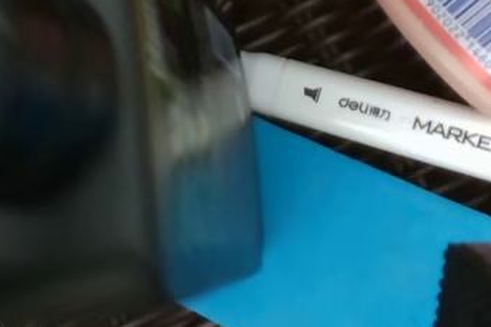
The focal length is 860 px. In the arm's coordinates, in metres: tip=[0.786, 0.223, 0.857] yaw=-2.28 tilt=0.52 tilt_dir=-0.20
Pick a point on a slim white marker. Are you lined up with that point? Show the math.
Slim white marker: at (414, 130)
Where the gripper would land: (159, 279)
Error right in the image ≈ 0.038 m
Error up in the image ≈ 0.018 m
Image right, in the arm's axes = (cos(yaw), sin(yaw)) = (cos(-2.28), sin(-2.28)) = (-0.651, -0.759)
Image up, in the arm's axes = (-sin(yaw), cos(yaw)) = (0.759, -0.651)
Move = error right × image right + error up × image up = 0.038 × (-0.651, -0.759) + 0.018 × (0.759, -0.651) = (-0.011, -0.041) m
New position = tip + move = (0.786, 0.223) + (-0.011, -0.041) = (0.775, 0.182) m
Distance to move = √((-0.011)² + (-0.041)²) = 0.042 m
Lined up (within 0.02 m)? 0.042 ≥ 0.02, so no
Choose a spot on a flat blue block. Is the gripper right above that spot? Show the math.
Flat blue block: at (357, 267)
Where the gripper would land: (159, 279)
Error right in the image ≈ 0.025 m
Error up in the image ≈ -0.014 m
Image right, in the arm's axes = (cos(yaw), sin(yaw)) = (cos(-2.28), sin(-2.28)) = (-0.651, -0.759)
Image up, in the arm's axes = (-sin(yaw), cos(yaw)) = (0.759, -0.651)
Move = error right × image right + error up × image up = 0.025 × (-0.651, -0.759) + (-0.014) × (0.759, -0.651) = (-0.027, -0.010) m
New position = tip + move = (0.786, 0.223) + (-0.027, -0.010) = (0.759, 0.213) m
Distance to move = √((-0.027)² + (-0.010)²) = 0.029 m
Lined up (within 0.02 m)? 0.029 ≥ 0.02, so no
